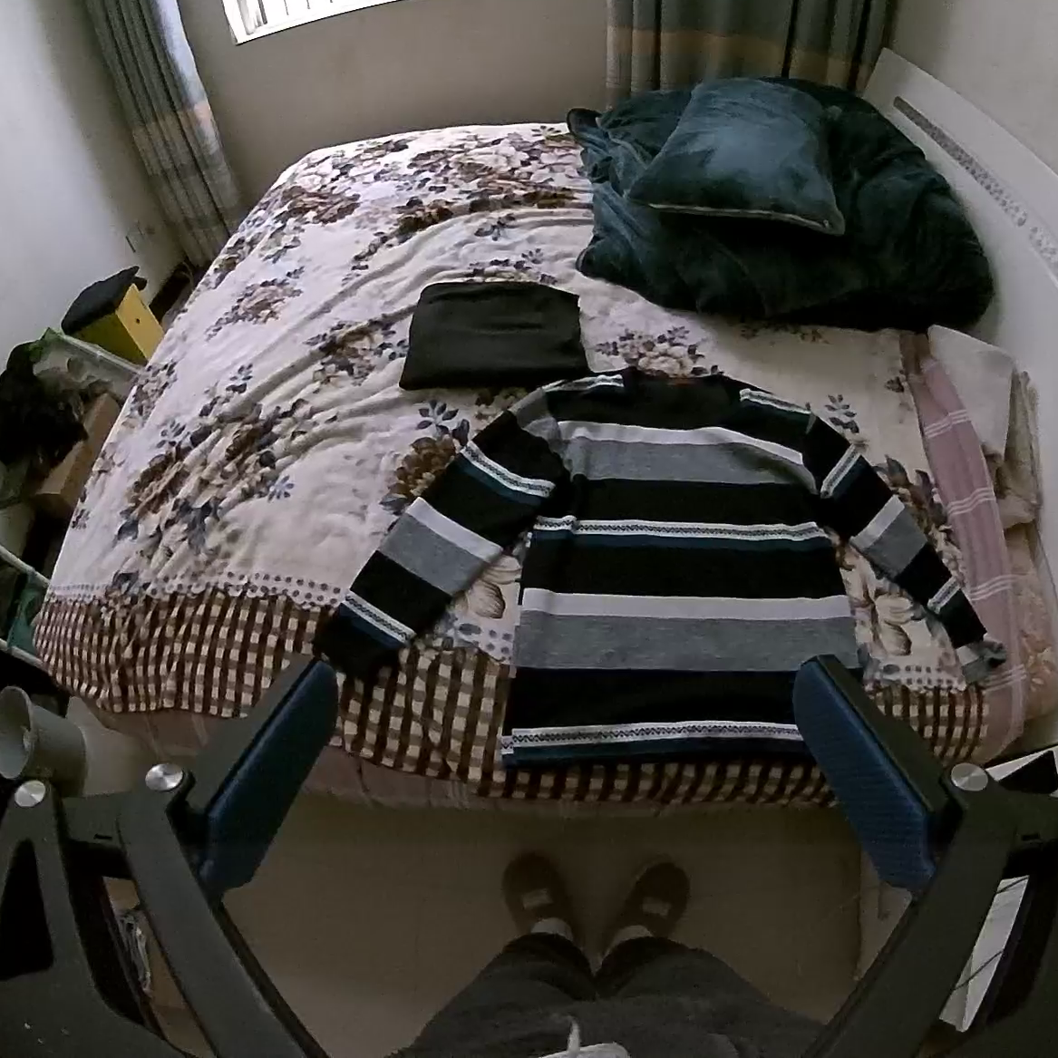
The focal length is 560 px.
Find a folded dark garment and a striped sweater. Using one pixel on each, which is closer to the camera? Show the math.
Folded dark garment: at (496, 338), depth ≈ 91.1 cm
Striped sweater: at (675, 569), depth ≈ 71.0 cm
Depths: 71.0 < 91.1
Closer: striped sweater
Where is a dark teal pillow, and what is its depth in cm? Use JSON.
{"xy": [740, 155], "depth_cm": 88.0}
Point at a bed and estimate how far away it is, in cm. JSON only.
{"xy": [212, 461], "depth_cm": 83.9}
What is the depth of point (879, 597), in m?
0.670
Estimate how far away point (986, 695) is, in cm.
57.1
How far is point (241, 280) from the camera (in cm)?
116.2
